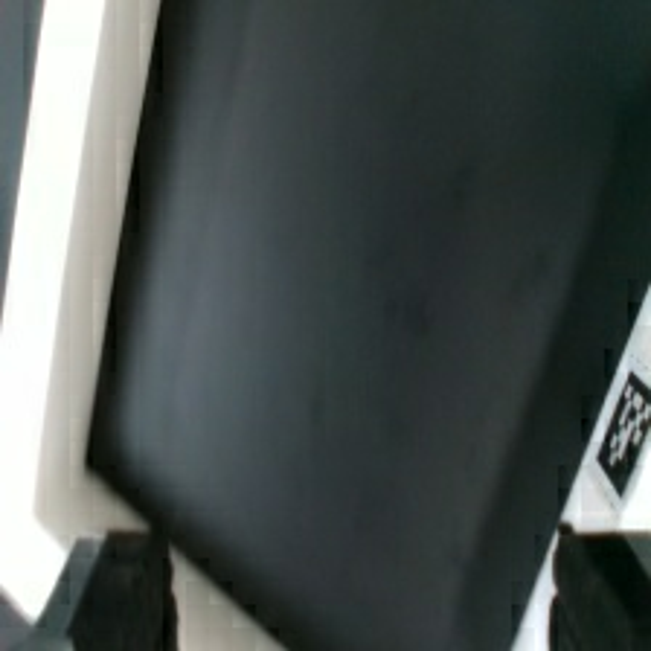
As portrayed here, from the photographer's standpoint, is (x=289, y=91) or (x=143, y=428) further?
(x=143, y=428)

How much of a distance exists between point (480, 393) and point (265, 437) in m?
0.08

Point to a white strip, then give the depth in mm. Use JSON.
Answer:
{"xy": [53, 321], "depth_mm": 162}

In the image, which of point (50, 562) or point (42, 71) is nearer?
point (42, 71)

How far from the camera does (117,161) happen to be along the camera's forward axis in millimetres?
173

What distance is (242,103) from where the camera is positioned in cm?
17.3

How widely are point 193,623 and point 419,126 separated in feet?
0.44

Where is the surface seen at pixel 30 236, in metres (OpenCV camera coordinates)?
(-0.104, -0.016, 0.159)

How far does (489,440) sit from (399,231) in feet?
0.18

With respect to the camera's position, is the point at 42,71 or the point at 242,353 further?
the point at 242,353

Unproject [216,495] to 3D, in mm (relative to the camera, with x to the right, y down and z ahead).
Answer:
(-47, 41, 191)

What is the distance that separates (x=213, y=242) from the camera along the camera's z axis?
180mm

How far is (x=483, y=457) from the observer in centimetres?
17.0

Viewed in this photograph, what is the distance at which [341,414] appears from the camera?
0.18m

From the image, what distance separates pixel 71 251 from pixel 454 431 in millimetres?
142

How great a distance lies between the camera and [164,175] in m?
0.18

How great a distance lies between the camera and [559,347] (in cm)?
16.1

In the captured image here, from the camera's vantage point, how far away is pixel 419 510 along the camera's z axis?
0.18m
